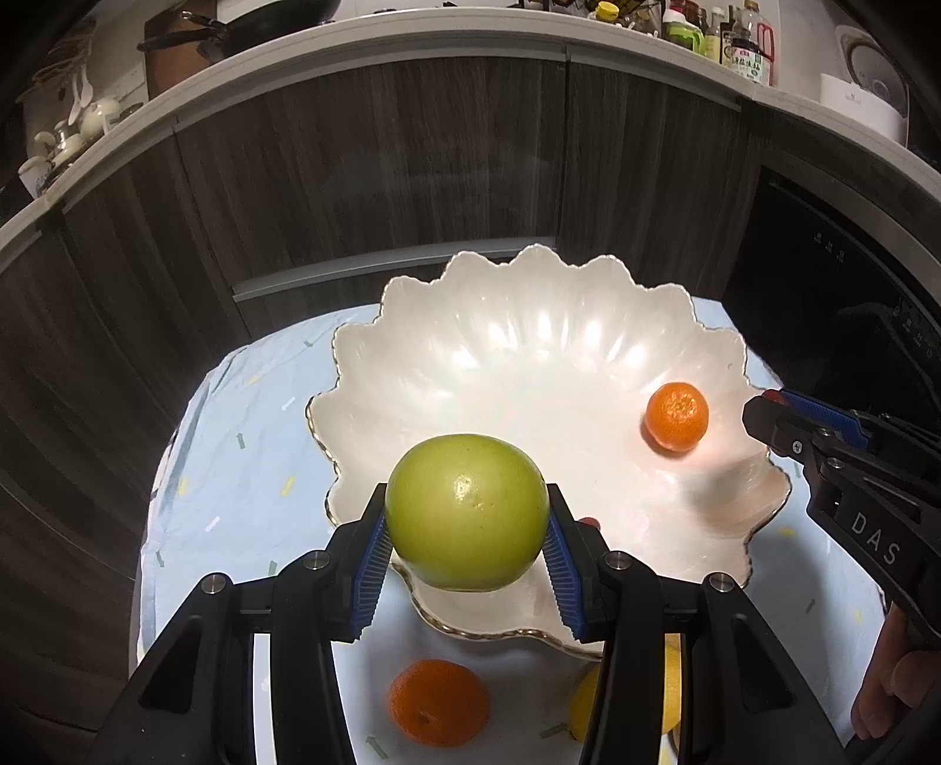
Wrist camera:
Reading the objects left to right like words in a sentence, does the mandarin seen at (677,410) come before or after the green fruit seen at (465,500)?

after

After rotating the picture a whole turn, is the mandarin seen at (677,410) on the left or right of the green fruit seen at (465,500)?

right

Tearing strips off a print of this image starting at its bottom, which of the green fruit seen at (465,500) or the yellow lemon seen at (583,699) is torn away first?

the yellow lemon

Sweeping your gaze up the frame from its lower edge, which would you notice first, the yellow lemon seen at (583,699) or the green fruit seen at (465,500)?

the yellow lemon

